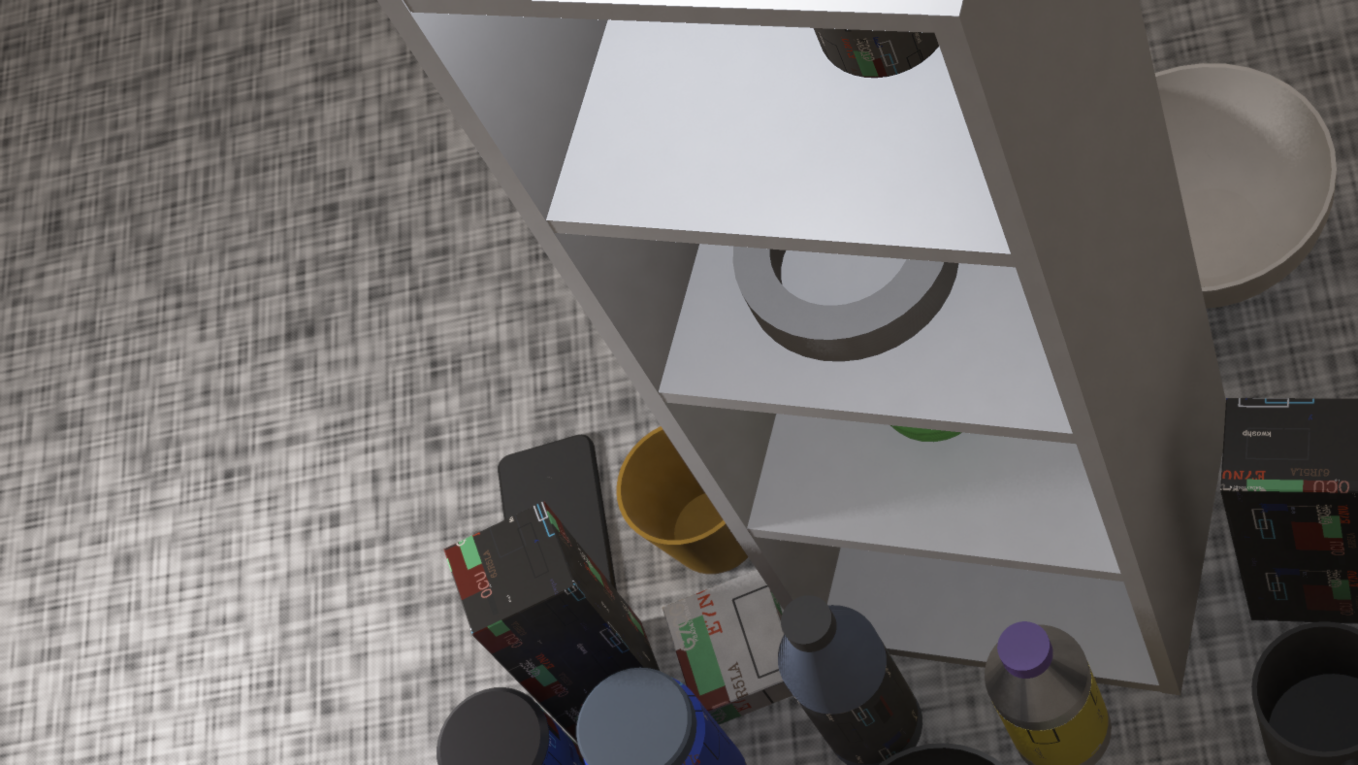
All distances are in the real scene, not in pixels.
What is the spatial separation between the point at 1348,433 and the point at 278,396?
2.669ft

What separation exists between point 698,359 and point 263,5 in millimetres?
850

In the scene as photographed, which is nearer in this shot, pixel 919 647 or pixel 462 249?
pixel 919 647

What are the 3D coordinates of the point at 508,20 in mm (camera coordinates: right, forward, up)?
(-75, 1065, 159)

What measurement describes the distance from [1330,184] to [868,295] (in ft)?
1.40

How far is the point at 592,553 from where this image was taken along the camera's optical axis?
1.65 metres

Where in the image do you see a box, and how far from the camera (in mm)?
(729,646), 1563 mm

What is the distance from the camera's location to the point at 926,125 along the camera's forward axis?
3.552 ft

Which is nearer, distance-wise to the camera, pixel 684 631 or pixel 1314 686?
pixel 1314 686

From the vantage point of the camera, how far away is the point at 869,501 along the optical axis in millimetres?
1401

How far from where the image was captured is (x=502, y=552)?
4.752 ft

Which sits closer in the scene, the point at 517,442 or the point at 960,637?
the point at 960,637

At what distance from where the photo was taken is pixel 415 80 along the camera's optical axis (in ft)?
6.23

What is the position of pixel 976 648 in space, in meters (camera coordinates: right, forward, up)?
(0.188, 1.530, -0.168)

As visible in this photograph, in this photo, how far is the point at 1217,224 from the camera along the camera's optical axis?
64.08 inches

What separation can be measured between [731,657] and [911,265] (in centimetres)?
41.4

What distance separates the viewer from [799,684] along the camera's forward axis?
142.0cm

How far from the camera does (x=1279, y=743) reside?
1.38 m
